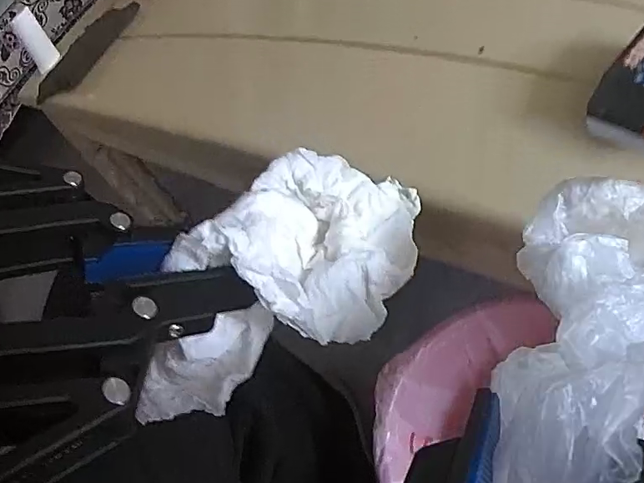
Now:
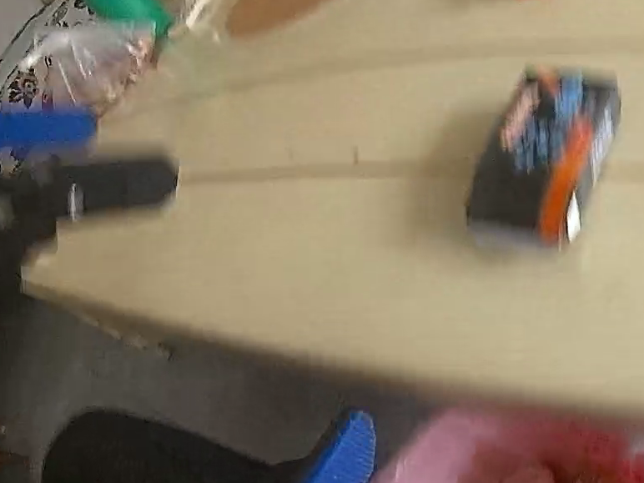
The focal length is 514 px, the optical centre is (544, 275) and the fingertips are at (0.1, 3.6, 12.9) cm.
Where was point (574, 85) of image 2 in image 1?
out of view
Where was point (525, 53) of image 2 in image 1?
[640, 12]
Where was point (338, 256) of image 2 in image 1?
[458, 120]
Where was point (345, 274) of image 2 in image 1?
[464, 134]
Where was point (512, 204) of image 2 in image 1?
[627, 111]
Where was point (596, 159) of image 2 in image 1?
out of view
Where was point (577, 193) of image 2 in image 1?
out of view
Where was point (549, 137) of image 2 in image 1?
out of view
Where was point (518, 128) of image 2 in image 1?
[639, 58]
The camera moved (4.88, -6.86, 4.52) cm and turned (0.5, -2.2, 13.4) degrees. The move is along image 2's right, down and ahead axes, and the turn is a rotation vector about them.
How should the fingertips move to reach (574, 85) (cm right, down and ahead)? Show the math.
Same point in image 1: out of view, so can't triangulate
Depth ≈ 24.8 cm
Right of the camera ≈ 1.5 cm
Down from the camera ≈ -9.7 cm
From the fingertips = (right, down, depth) − fingertips = (1.5, -9.7, 24.8) − (0.1, 3.6, 12.9) = (1.4, -13.3, 11.9) cm
Is that point where the fingertips would close? no
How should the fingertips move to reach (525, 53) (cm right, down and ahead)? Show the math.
Same point in image 1: (640, 12)
Lens distortion: noticeable, but triangulation still works here
Without the rotation = (640, 12) rotated by (-0.5, 2.2, -13.4) degrees = (597, -1)
Parallax in x = 597 − 525 = 72 px
Pixels from centre = 597 − 544 = 53 px
Depth = (focal length × move right − pixels from centre × move ahead) ÷ parallax = (514 × 4.88 − 53 × 4.52) ÷ 72 = (2508.32 − 239.56) ÷ 72 = 2268.76 ÷ 72 = 31.5 cm
Right of the camera ≈ -1.2 cm
Down from the camera ≈ -14.6 cm
From the fingertips = (right, down, depth) − fingertips = (-1.2, -14.6, 31.5) − (0.1, 3.6, 12.9) = (-1.3, -18.2, 18.6) cm
Is that point where the fingertips would close? no
